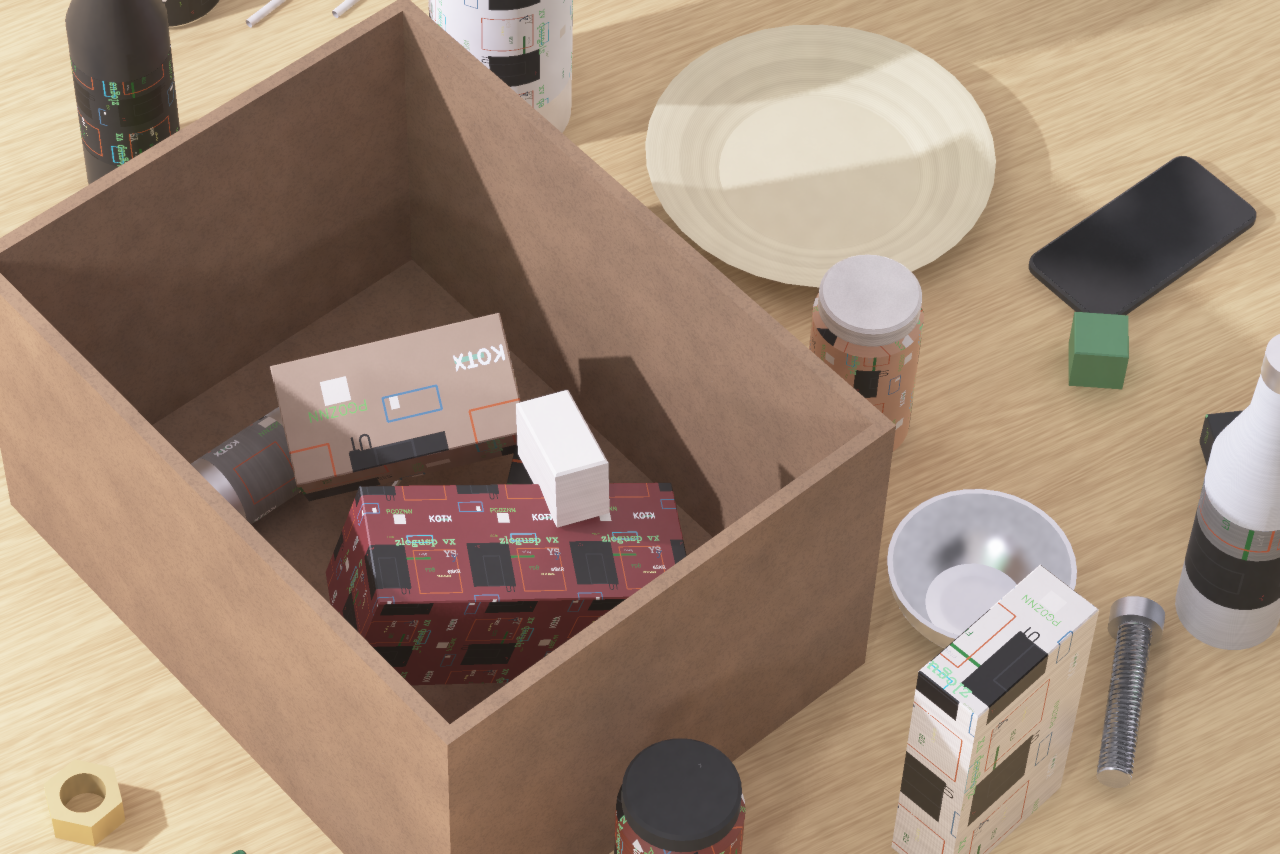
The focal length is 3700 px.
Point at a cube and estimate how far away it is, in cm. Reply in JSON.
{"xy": [1098, 350], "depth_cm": 218.3}
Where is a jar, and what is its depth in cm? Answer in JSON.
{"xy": [680, 801], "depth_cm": 185.2}
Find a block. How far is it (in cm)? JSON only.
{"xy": [563, 458], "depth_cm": 191.8}
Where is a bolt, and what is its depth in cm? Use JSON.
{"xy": [1127, 684], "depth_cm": 205.0}
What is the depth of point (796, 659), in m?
2.01
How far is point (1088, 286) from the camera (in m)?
2.24
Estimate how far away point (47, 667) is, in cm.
206.7
